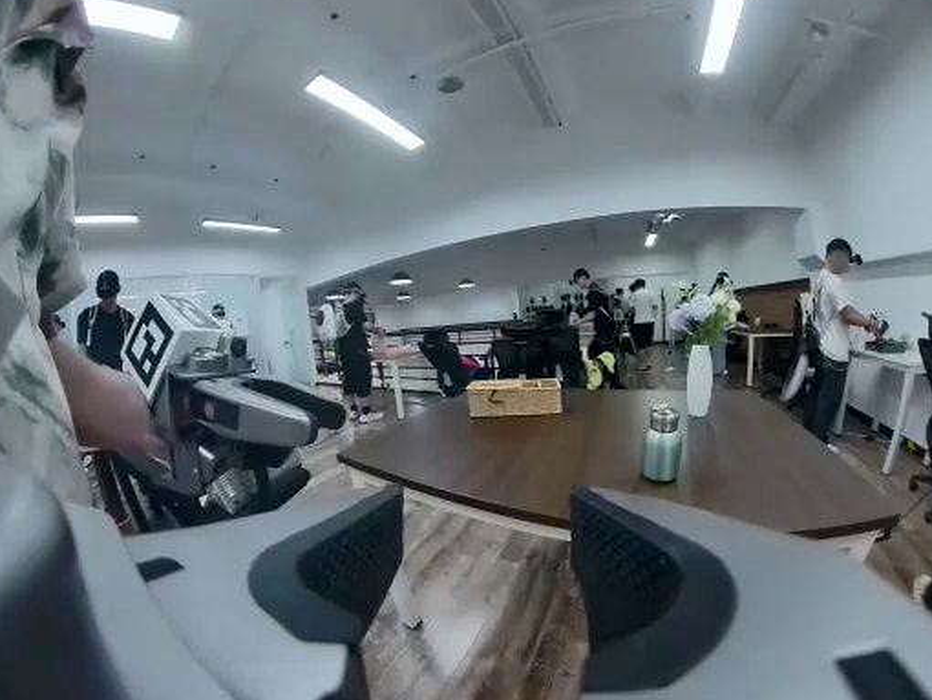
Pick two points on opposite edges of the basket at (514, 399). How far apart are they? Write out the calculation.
Actual size ≈ 29.9 cm
Edges: (468, 399), (560, 396)
Size in the image = √((560 − 468)² + (399 − 396)²) = 92 px
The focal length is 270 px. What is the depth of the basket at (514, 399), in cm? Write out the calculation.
Distance = focal length × actual size ÷ size in the image = 270 × 29.9 ÷ 92 = 87.8 cm
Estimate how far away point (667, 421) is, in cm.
43.4
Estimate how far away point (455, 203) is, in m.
3.38
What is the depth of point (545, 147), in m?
2.73
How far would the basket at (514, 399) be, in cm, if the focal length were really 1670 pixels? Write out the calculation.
Distance = focal length × actual size ÷ size in the image = 1670 × 29.9 ÷ 92 = 542.8 cm
